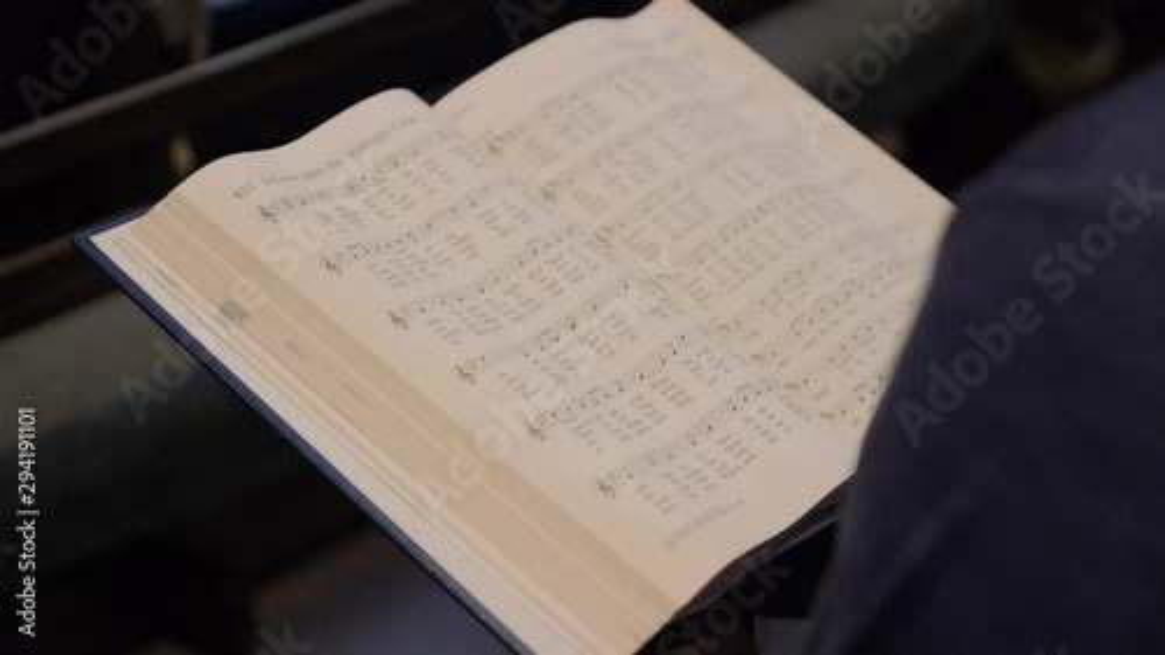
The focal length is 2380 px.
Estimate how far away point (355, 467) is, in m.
0.664
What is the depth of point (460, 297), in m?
0.702
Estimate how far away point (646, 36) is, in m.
0.806
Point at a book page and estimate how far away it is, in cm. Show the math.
Location: (499, 364)
Edges: (220, 162), (758, 539)
Size in the image = sqrt((758 - 220)^2 + (539 - 162)^2) = 657 px
Actual size ≈ 19.0 cm
Depth = focal length * actual size / size in the image = 2380 * 19.0 / 657 = 68.8 cm
